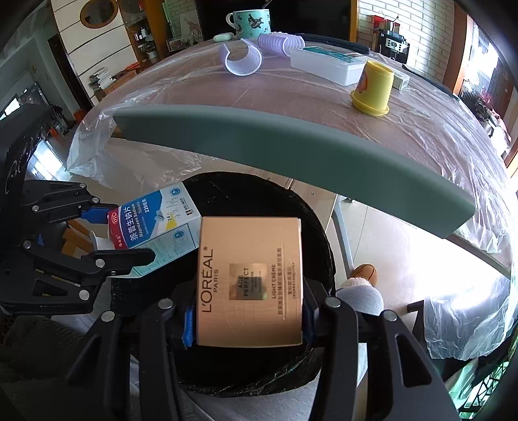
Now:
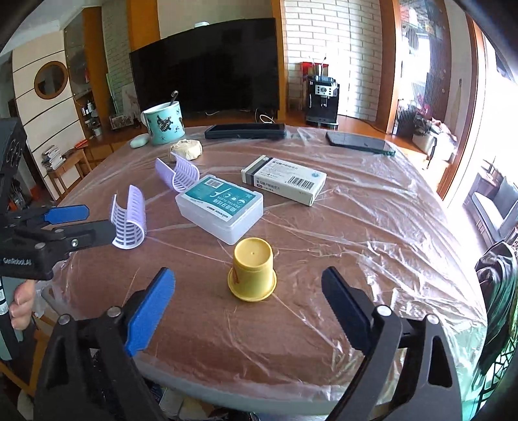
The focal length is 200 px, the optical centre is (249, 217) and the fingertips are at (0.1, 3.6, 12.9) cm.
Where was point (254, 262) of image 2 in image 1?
[381, 70]
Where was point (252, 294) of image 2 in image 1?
[374, 106]
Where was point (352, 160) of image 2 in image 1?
[425, 85]
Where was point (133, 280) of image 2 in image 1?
[246, 91]
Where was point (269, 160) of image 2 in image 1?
[362, 55]
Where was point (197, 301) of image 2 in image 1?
[322, 105]
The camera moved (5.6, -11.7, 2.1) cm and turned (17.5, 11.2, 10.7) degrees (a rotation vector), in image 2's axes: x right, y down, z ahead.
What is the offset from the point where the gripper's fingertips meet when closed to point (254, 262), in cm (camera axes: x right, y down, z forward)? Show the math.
Match in image 1: (381, 70)
Lens distortion: too large to triangulate
Depth ≈ 11.8 cm
Right of the camera = (x − centre x) × depth / focal length = (254 − 249) × 11.8 / 200 = 0.3 cm
Down from the camera = (y − centre y) × depth / focal length = (262 − 217) × 11.8 / 200 = 2.7 cm
From the fingertips = (right, down, depth) − fingertips = (0.3, 2.7, 11.8) − (0.1, 3.6, 12.9) = (0.2, -0.9, -1.1) cm
Would closing now pinch that exact spot? maybe
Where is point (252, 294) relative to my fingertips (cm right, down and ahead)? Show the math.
Match in image 1: (374, 106)
Lens distortion: too large to triangulate
Depth ≈ 13.3 cm
Right of the camera ≈ 0.2 cm
Down from the camera ≈ 5.4 cm
From the fingertips = (right, down, depth) − fingertips = (0.2, 5.4, 13.3) − (0.1, 3.6, 12.9) = (0.1, 1.8, 0.4) cm
Would closing now pinch that exact spot? maybe
